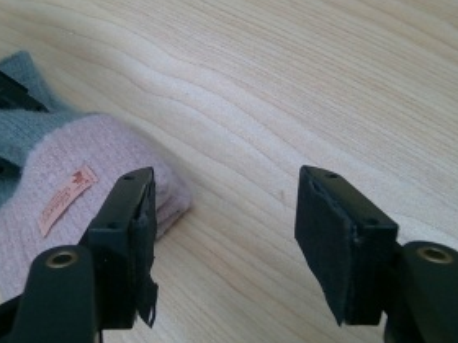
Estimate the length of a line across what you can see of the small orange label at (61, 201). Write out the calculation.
Actual span ≈ 2.9 cm
Opposite edges: (39, 226), (90, 170)
Span in the image = √((90 − 39)² + (226 − 170)²) = 76 px
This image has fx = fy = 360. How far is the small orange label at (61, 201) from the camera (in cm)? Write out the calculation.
Distance from the camera = focal length × actual span ÷ span in the image = 360 × 2.9 ÷ 76 = 13.7 cm
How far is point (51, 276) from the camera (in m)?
0.062
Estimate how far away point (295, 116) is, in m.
0.182
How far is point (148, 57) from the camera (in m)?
0.209
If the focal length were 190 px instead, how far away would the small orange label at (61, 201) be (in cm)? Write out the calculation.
Distance from the camera = focal length × actual span ÷ span in the image = 190 × 2.9 ÷ 76 = 7.2 cm
